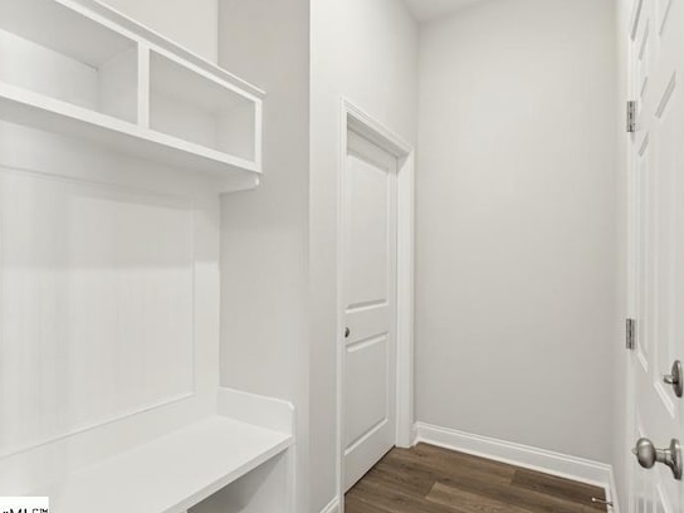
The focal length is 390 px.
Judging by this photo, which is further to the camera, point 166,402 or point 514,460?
point 514,460

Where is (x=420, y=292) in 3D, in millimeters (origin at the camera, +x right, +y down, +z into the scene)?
(560, 255, 2716)

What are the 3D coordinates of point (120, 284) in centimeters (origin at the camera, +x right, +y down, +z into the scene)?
(-86, 11, 156)

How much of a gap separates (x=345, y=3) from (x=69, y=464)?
7.37 feet

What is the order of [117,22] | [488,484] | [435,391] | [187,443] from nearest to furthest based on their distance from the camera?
[117,22]
[187,443]
[488,484]
[435,391]

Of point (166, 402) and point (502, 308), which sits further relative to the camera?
point (502, 308)

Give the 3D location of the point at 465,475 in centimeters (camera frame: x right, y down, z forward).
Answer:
(72, 128, 222)

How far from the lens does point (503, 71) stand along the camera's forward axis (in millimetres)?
2430

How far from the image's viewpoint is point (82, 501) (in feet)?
4.12

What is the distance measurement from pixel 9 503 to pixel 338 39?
2.15 metres

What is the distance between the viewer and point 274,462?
1716 millimetres

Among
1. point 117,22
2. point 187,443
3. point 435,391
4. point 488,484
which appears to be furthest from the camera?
point 435,391

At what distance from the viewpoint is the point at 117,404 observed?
154 cm

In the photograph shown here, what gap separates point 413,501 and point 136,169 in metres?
2.06

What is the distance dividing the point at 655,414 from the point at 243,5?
2238mm

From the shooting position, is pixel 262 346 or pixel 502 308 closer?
pixel 262 346

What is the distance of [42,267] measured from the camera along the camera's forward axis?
134 cm

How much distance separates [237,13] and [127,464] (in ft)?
6.61

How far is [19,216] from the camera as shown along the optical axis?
129cm

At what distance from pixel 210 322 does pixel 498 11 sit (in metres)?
2.55

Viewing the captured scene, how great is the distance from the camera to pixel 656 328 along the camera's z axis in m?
0.97

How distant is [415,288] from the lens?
2712mm

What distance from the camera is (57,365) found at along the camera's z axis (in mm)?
1373
